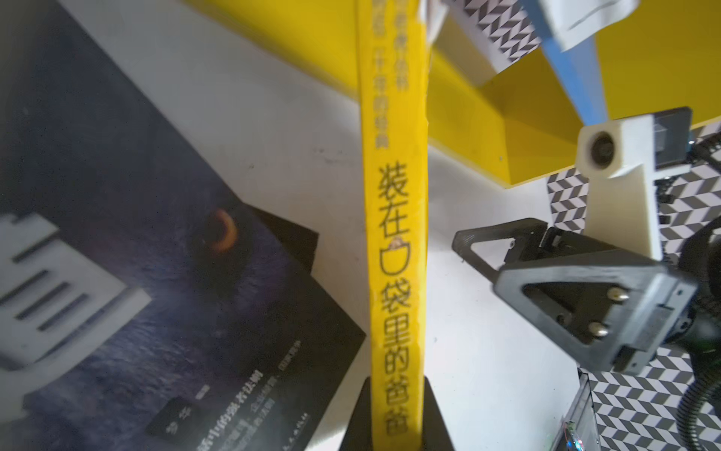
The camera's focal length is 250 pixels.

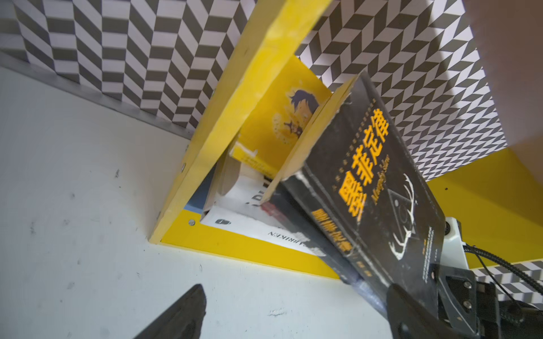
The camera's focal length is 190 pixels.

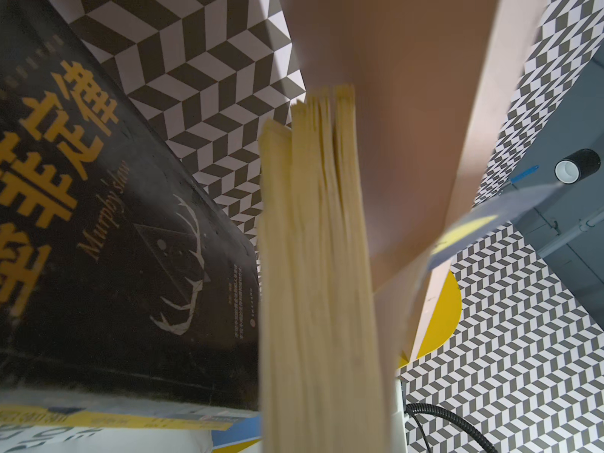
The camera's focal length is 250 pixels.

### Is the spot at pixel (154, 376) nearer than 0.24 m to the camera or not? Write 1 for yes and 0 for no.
1

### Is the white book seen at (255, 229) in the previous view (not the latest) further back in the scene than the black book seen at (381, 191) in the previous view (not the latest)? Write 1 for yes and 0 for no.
1

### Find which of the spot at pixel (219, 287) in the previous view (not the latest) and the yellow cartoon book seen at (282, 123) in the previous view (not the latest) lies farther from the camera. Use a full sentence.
Of the spot at pixel (219, 287) in the previous view (not the latest) and the yellow cartoon book seen at (282, 123) in the previous view (not the latest), the one farther from the camera is the spot at pixel (219, 287) in the previous view (not the latest).

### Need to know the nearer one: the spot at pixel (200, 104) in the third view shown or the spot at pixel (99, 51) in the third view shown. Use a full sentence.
Between the spot at pixel (200, 104) in the third view shown and the spot at pixel (99, 51) in the third view shown, the one closer to the camera is the spot at pixel (99, 51) in the third view shown.

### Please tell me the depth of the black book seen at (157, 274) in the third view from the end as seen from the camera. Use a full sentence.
The distance between the lens and the black book seen at (157, 274) in the third view from the end is 0.098 m.

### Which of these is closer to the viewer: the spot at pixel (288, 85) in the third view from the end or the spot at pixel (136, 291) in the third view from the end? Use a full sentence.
From the camera's viewpoint, the closer of the spot at pixel (288, 85) in the third view from the end and the spot at pixel (136, 291) in the third view from the end is the spot at pixel (136, 291) in the third view from the end.

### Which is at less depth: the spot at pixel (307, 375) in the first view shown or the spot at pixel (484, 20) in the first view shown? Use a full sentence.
Weighing the spot at pixel (307, 375) in the first view shown against the spot at pixel (484, 20) in the first view shown for camera distance, the nearer is the spot at pixel (307, 375) in the first view shown.

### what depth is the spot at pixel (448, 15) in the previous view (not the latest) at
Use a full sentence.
The range from the camera to the spot at pixel (448, 15) in the previous view (not the latest) is 0.278 m.

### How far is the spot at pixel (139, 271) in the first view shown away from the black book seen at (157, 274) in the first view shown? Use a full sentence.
The Euclidean distance from the spot at pixel (139, 271) in the first view shown to the black book seen at (157, 274) in the first view shown measures 0.005 m.

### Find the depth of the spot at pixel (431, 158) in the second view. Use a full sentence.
The camera depth at the spot at pixel (431, 158) in the second view is 0.567 m.

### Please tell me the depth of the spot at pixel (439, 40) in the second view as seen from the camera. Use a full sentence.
The camera depth at the spot at pixel (439, 40) in the second view is 0.305 m.

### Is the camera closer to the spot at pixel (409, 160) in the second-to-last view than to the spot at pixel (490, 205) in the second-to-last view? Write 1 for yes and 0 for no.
1

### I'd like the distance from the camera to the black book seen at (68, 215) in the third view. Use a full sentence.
The camera sees the black book seen at (68, 215) in the third view at a depth of 0.103 m.

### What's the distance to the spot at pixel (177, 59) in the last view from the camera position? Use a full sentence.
The spot at pixel (177, 59) in the last view is at a depth of 0.236 m.

